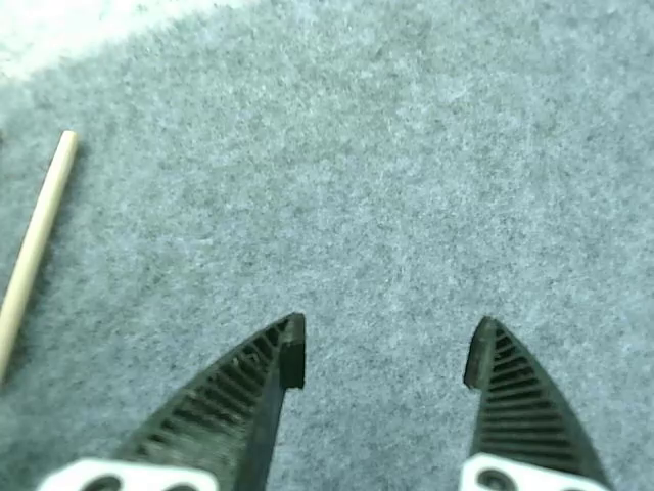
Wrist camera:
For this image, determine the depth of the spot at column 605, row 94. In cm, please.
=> 18.6 cm
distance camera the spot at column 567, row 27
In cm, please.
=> 19.0 cm
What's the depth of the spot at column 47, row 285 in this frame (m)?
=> 0.136 m
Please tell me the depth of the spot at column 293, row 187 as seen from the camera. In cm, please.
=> 15.4 cm
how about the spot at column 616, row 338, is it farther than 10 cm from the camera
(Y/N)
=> Y
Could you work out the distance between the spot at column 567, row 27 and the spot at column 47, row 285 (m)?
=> 0.213 m
